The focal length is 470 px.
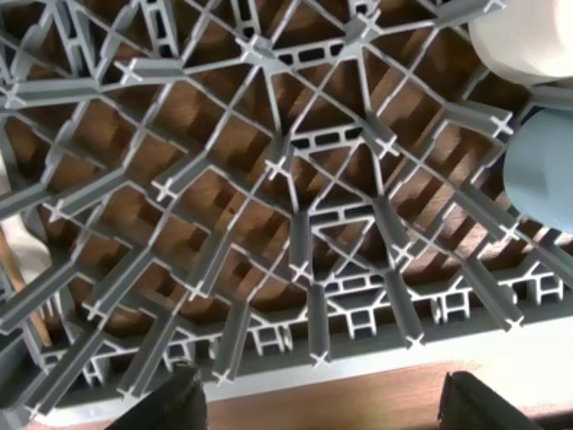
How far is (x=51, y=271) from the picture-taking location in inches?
11.94

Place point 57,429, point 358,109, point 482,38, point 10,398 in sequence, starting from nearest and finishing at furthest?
point 482,38 < point 358,109 < point 10,398 < point 57,429

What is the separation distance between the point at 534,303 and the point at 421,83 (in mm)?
176

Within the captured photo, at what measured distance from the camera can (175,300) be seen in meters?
0.344

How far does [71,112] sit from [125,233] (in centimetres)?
8.5

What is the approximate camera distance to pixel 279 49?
0.275 meters

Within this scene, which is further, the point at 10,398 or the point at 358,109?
the point at 10,398

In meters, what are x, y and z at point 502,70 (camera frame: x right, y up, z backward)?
(0.120, 0.081, -0.252)

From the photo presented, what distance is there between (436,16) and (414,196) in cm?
11.3

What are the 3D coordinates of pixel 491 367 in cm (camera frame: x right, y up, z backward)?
(16.0, -11.9, -35.3)

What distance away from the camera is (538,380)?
355 millimetres

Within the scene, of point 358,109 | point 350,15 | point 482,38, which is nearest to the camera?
point 482,38

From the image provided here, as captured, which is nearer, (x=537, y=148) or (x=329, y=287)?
(x=537, y=148)

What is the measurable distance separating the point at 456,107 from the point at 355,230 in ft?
0.335

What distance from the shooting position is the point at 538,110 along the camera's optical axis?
0.919 ft

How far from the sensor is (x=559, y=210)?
9.08 inches

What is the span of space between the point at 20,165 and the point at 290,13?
19.8 cm

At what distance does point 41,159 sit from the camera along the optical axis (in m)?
0.315

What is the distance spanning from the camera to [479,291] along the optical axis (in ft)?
0.900

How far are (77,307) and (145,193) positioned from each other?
0.357 feet

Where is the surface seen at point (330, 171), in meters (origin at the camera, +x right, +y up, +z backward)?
(0.029, 0.028, -0.301)

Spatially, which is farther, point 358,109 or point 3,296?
point 3,296

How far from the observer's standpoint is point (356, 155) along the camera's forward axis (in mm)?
301
